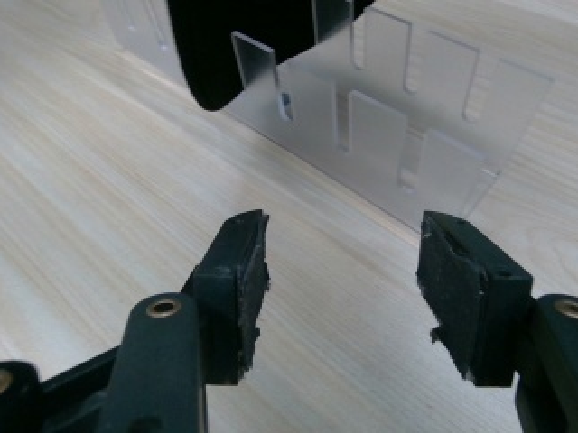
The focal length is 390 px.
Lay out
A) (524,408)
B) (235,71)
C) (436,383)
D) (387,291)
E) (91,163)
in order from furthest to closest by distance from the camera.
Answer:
(91,163) > (235,71) > (387,291) > (436,383) > (524,408)

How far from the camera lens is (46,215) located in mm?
228

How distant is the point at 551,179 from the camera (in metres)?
0.221

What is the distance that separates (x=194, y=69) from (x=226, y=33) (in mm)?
27

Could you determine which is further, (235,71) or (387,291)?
(235,71)

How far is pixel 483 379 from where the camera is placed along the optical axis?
0.245 ft

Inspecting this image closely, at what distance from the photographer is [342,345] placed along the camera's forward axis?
0.573 ft

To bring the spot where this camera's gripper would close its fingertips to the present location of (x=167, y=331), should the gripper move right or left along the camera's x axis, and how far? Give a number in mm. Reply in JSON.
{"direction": "left", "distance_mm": 34}

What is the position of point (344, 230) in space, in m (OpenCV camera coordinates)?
(0.030, 0.007, 0.210)

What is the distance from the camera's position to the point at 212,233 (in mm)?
214

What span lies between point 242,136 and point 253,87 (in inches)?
1.54

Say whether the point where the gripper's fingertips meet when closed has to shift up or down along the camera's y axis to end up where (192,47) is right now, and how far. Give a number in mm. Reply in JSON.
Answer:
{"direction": "up", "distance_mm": 85}

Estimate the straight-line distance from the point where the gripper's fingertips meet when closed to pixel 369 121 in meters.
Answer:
0.089

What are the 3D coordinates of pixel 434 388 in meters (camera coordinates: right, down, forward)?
(0.061, 0.073, 0.161)

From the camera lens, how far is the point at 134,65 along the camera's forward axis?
0.310 metres

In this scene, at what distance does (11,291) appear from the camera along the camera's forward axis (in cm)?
20.1

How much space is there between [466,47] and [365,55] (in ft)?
0.215

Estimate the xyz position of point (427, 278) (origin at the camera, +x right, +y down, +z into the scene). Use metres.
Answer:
(0.034, 0.015, 0.095)

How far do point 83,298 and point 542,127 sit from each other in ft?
0.942

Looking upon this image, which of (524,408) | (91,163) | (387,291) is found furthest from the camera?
(91,163)

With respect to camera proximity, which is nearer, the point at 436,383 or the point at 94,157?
the point at 436,383

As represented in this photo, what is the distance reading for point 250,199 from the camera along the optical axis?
226 millimetres

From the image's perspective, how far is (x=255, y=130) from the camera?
259 mm

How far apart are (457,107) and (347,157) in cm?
6.9

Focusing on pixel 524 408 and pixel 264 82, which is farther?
pixel 264 82

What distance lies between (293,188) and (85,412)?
0.175 m

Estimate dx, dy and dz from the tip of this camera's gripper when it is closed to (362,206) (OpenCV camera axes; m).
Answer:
(0.027, -0.012, 0.106)
